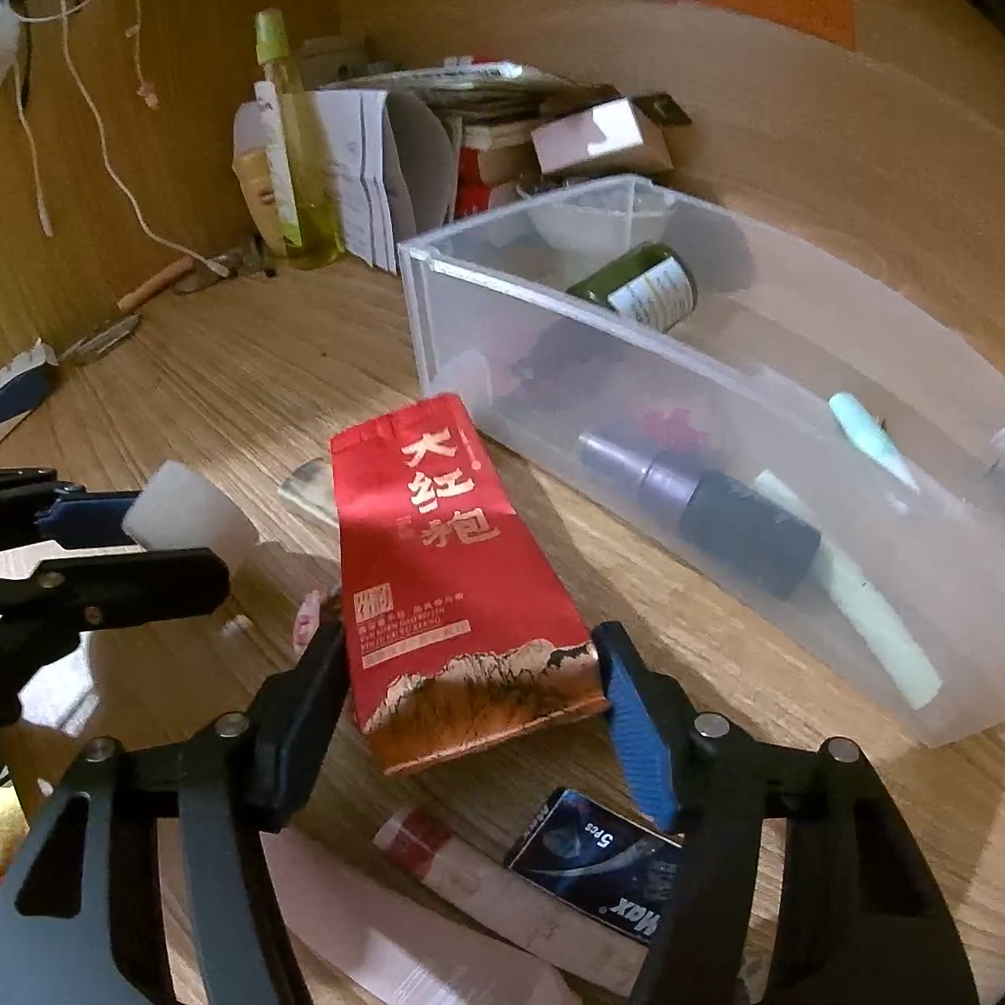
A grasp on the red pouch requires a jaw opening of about 5.3 centimetres.
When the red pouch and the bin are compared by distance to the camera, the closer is the bin.
